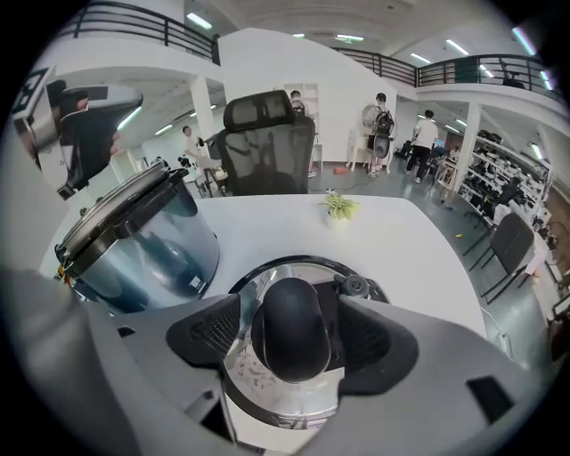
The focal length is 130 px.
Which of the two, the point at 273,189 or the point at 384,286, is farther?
the point at 273,189

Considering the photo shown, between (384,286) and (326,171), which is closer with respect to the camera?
(384,286)

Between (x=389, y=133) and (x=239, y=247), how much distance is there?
10.031 ft

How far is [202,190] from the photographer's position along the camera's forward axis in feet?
7.783

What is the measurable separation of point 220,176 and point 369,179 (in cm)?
279.0

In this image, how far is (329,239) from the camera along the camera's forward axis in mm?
275

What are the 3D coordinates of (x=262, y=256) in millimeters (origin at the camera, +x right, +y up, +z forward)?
(-53, -54, 260)

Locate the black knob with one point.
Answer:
(290, 330)

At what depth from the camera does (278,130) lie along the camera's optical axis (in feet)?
1.846

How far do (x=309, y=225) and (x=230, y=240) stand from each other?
0.623ft

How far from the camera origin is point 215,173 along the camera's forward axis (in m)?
1.794

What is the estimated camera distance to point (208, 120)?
6.565ft

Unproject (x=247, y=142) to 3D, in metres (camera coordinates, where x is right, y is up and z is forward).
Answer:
(-0.214, 0.448, 0.600)

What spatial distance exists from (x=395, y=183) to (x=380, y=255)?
10.345 ft

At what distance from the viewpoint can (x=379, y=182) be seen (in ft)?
7.846

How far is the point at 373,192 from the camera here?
2068mm

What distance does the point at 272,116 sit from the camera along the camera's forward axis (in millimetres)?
520

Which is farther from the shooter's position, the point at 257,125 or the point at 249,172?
the point at 249,172
